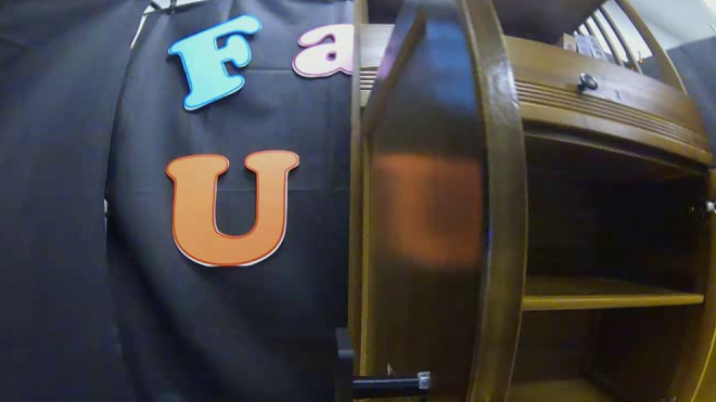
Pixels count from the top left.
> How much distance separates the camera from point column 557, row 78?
13.8 inches
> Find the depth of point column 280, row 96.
31.6 inches
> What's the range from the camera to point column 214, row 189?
29.1 inches
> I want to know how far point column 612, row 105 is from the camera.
13.4 inches
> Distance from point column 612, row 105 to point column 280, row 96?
27.2 inches
